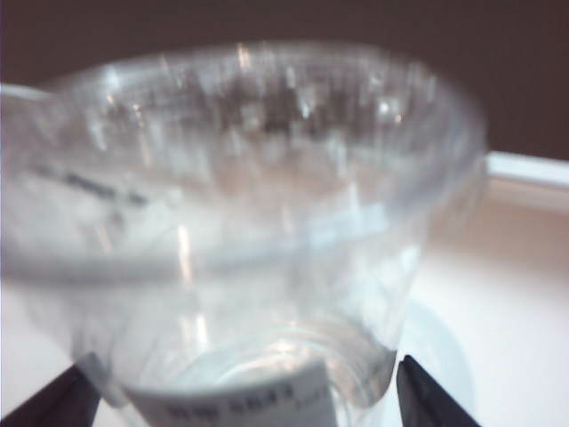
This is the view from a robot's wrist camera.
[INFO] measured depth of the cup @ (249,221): 26.6 centimetres
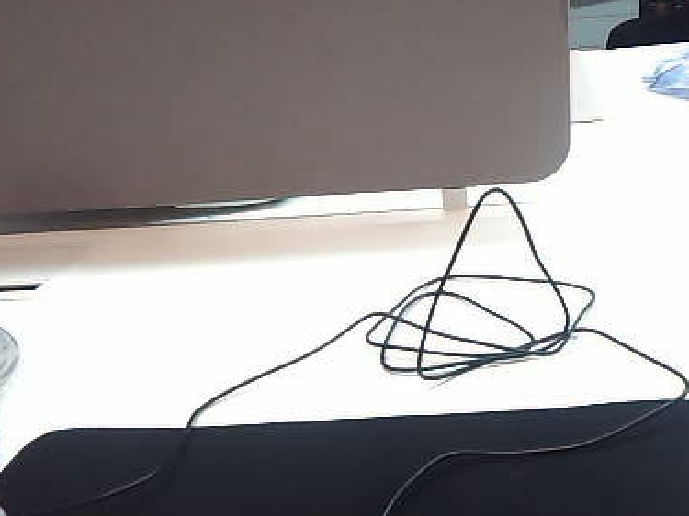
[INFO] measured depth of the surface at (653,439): 37.9 centimetres
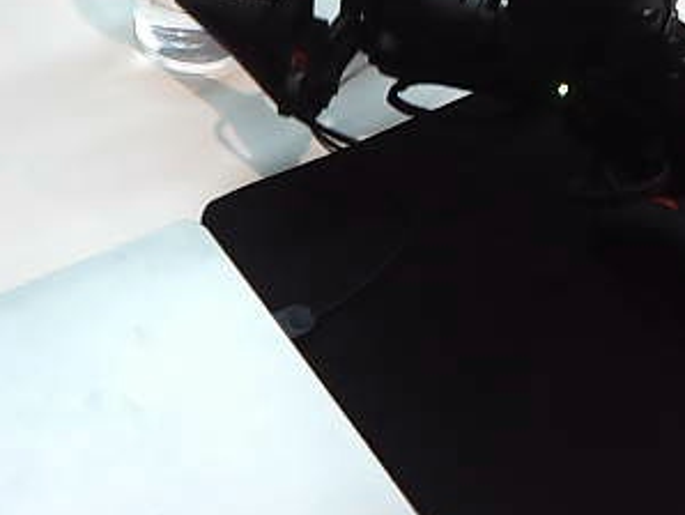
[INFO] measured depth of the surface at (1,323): 42.9 centimetres
